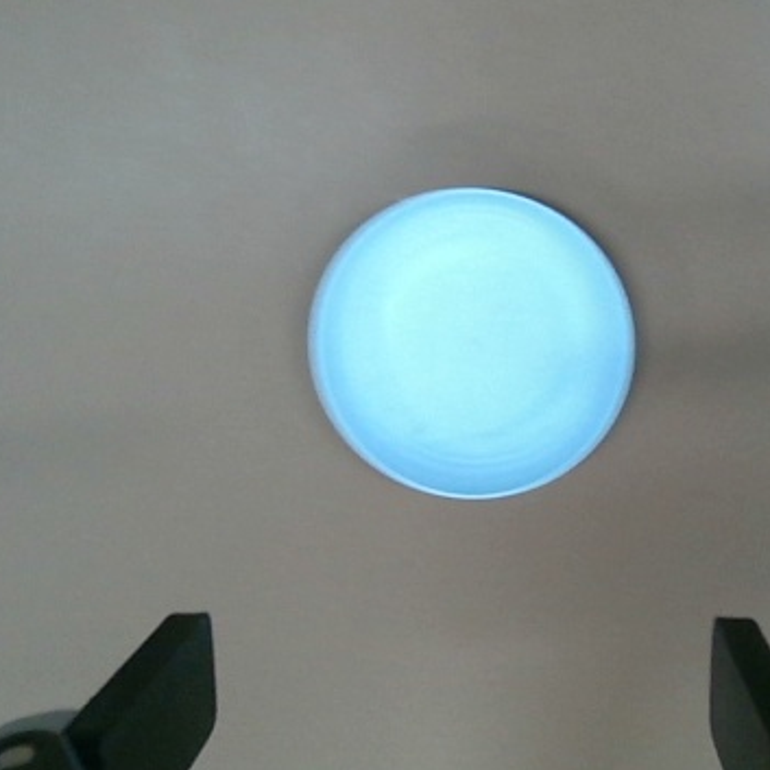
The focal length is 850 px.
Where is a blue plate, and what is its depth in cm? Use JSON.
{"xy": [472, 326], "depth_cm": 54.3}
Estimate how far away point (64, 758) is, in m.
0.105
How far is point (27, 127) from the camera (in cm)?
52.7
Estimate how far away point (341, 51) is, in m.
0.517
